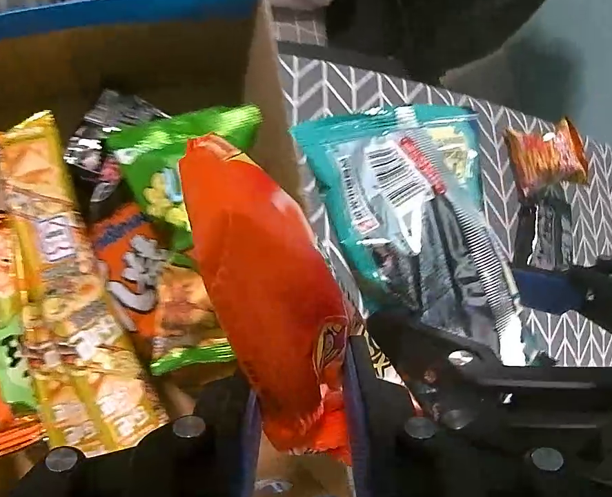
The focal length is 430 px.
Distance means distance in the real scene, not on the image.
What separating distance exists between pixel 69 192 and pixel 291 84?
213mm

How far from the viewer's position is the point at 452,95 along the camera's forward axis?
396 mm

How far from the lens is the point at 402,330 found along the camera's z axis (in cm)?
14.2

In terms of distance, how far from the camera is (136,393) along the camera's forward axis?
20.0cm

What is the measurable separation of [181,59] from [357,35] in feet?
1.565

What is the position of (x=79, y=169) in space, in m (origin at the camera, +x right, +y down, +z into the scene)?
(-0.149, -0.051, 0.247)

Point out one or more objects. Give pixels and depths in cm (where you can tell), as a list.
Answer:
- orange snack bag (265, 284)
- box (83, 63): 24.4 cm
- green pack (172, 180)
- yellow pack (62, 284): 18.9 cm

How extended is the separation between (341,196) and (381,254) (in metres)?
0.026

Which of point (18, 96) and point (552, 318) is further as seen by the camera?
point (552, 318)

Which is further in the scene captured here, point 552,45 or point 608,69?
point 552,45

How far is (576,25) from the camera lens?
24.98 inches

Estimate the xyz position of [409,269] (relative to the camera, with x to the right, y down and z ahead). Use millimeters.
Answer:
(38, 8, 151)

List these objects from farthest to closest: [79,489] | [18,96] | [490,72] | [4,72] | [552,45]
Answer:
[490,72]
[552,45]
[18,96]
[4,72]
[79,489]

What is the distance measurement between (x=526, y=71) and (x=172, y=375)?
3.032 feet

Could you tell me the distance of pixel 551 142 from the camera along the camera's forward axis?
0.362 metres

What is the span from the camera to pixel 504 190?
39.4cm

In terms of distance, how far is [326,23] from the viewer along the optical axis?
63.3 centimetres

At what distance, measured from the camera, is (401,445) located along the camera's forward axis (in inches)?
2.99
